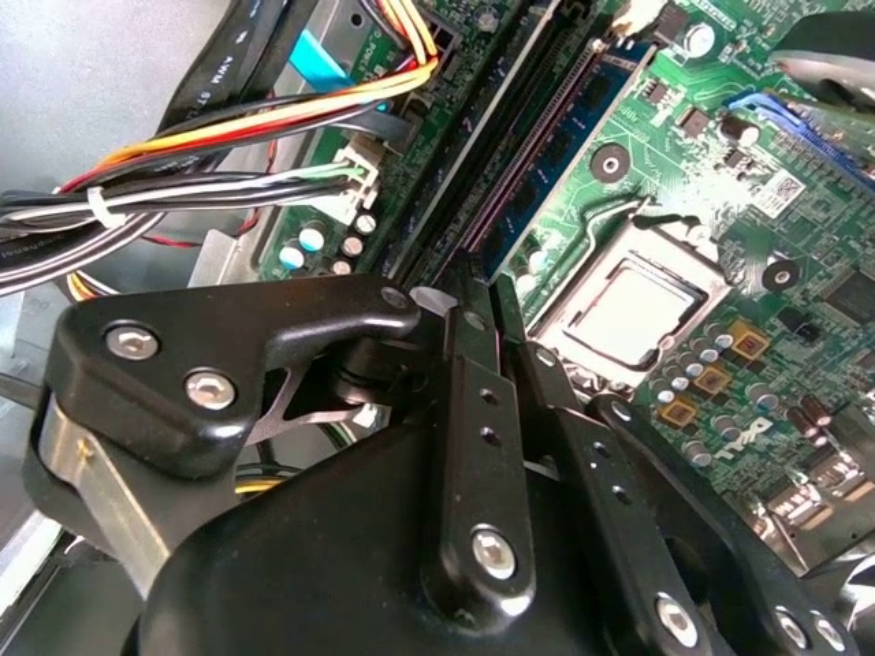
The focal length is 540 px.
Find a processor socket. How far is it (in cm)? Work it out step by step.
Pixel: (624, 310)
Opposite edges: (579, 364), (686, 245)
Apparent size = √((686 − 579)² + (364 − 245)²) = 160 px
Actual size ≈ 5.4 cm
Depth = focal length × actual size ÷ apparent size = 540 × 5.4 ÷ 160 = 18.2 cm
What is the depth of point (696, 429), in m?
0.220
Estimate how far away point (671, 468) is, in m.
0.109
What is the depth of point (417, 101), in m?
0.149
